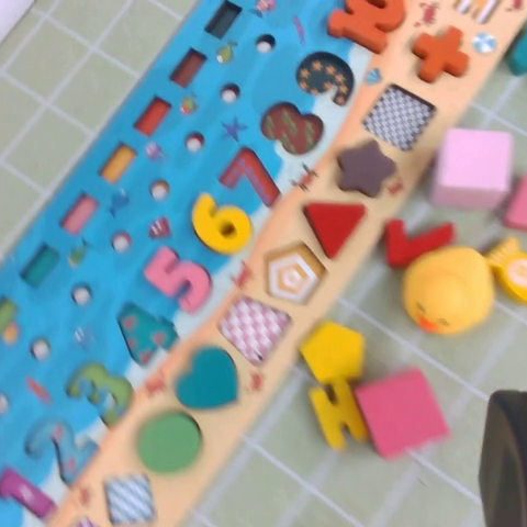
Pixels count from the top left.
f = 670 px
need width of the duck seen at column 447, row 288
No need to be exact. Use a full sentence. The duck seen at column 447, row 288 is approximately 5 centimeters in width.
Judging from the image, how far is the pink cube seen at column 401, row 412 from the duck seen at column 447, row 288? No need to be exact. Use a full sentence. Measured in 3D, the distance from the pink cube seen at column 401, row 412 to the duck seen at column 447, row 288 is 7 centimeters.
